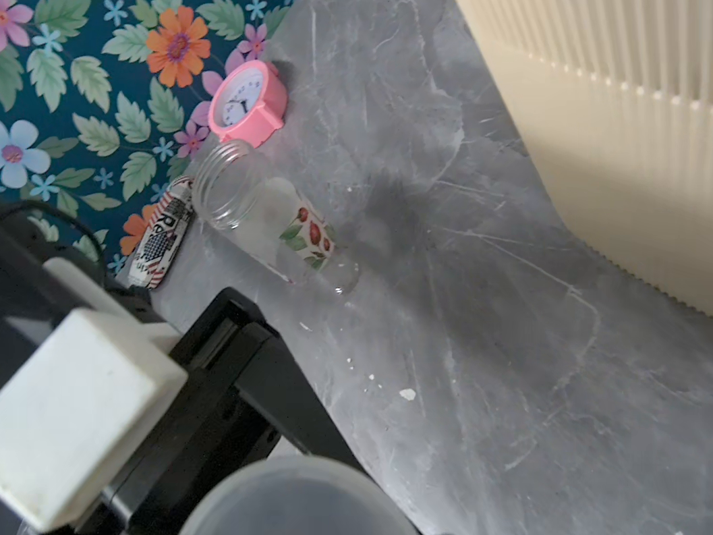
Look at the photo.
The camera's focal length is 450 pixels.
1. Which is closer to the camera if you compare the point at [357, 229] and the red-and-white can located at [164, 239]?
The point at [357, 229], it seems.
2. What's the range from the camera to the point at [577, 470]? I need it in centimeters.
It's 30.6cm away.
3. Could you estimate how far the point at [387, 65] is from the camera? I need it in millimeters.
Its depth is about 547mm.
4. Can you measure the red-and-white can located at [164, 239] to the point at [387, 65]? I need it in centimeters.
My estimate is 33.8cm.
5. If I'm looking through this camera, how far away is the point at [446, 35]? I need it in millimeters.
It's 520mm away.
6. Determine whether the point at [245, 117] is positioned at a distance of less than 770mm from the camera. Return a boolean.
true
